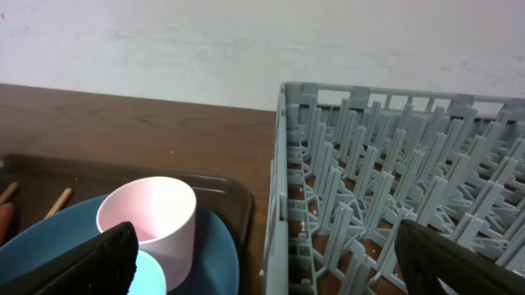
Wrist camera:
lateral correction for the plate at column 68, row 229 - Left
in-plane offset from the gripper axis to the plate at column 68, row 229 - 0.18 m to the left / 0.10 m down
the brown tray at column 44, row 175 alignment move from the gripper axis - 0.31 m to the left / 0.12 m down
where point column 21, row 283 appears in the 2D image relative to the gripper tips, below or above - Below
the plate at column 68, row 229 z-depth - 0.25 m
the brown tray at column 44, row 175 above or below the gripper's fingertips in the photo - Above
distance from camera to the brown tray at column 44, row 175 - 0.37 m
